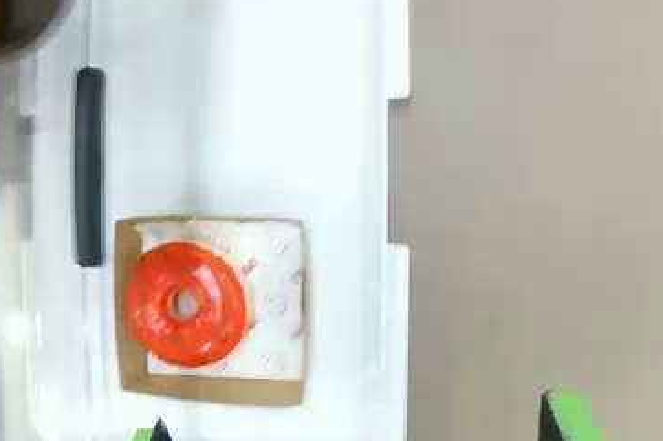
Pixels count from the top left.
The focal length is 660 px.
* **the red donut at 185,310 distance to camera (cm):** 47.1
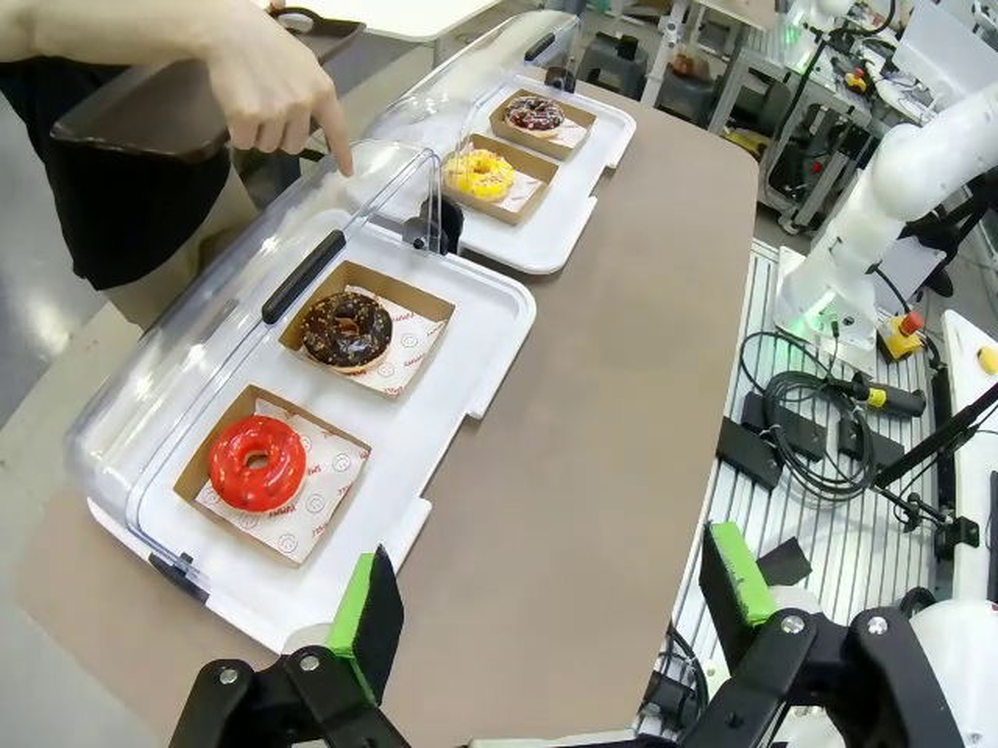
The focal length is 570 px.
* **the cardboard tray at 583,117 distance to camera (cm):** 87.7
